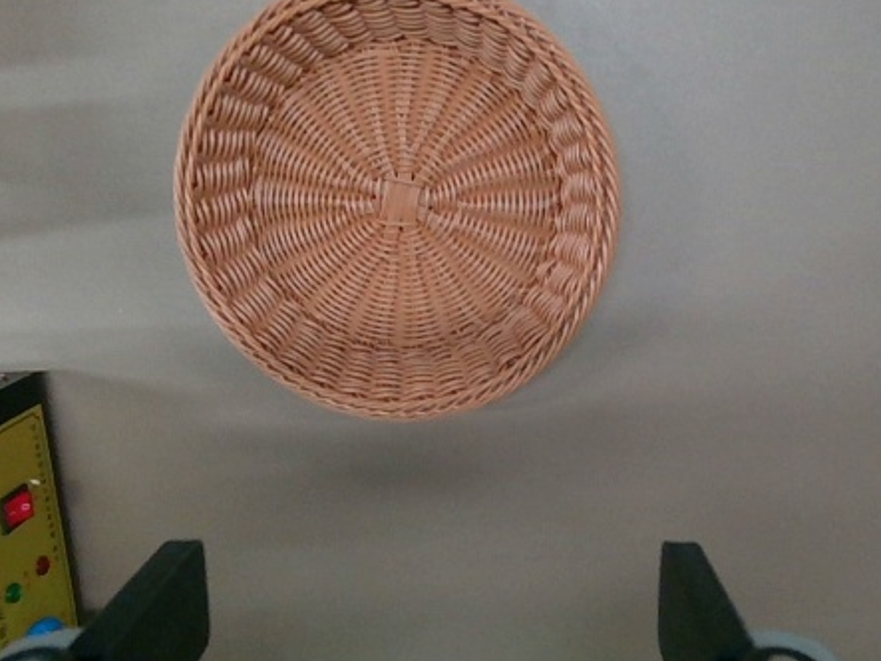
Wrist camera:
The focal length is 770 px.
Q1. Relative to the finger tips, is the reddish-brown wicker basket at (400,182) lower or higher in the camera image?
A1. The reddish-brown wicker basket at (400,182) is higher in the camera image.

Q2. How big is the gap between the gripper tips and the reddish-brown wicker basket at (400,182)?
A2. 40.9 cm in a straight line.

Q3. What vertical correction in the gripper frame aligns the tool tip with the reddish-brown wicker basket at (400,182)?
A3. Move 7.5 cm up.

